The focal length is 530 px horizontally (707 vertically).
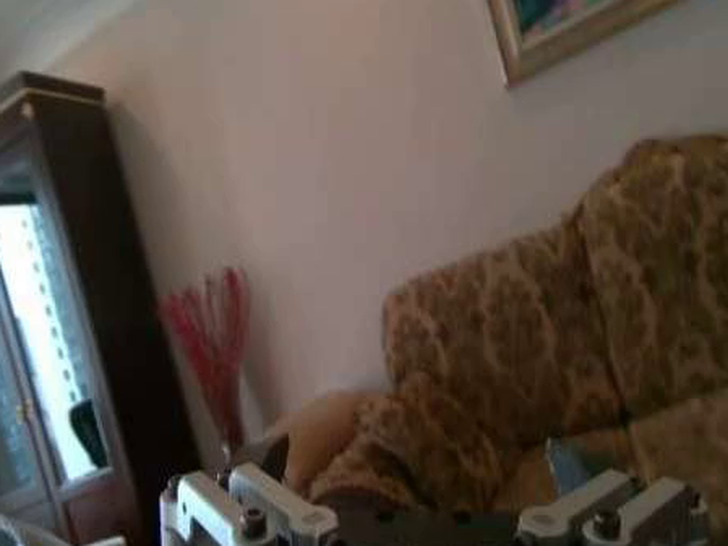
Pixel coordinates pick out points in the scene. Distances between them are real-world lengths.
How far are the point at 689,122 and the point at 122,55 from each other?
2485mm

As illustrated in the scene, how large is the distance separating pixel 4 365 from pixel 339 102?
1768mm

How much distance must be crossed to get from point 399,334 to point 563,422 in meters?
0.599

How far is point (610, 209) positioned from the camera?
1695mm

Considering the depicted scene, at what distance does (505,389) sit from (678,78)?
40.71 inches

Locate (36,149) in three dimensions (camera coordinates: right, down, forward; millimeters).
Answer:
(-1367, -386, 2247)

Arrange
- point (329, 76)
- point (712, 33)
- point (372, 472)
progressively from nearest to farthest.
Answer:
point (372, 472) → point (712, 33) → point (329, 76)

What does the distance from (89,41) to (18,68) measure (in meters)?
0.490

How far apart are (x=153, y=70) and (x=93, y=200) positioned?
0.539 meters

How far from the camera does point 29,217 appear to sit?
2.329m

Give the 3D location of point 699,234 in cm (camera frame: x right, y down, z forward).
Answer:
(103.0, -9.0, 157.0)

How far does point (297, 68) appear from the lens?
229.9 centimetres

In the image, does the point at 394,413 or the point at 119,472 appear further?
the point at 119,472

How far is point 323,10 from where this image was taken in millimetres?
2239

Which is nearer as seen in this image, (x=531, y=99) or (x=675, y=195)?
(x=675, y=195)

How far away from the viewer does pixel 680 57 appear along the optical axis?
1.810m

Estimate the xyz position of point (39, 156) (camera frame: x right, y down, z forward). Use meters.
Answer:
(-1.354, -0.366, 2.248)

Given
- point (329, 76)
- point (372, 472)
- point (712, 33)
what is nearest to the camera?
point (372, 472)

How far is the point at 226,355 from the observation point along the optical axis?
2.370 m

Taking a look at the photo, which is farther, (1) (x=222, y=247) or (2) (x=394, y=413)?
(1) (x=222, y=247)

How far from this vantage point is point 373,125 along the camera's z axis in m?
2.204

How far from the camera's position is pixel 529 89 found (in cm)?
199.0

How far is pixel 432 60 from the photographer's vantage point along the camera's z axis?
210.3 cm
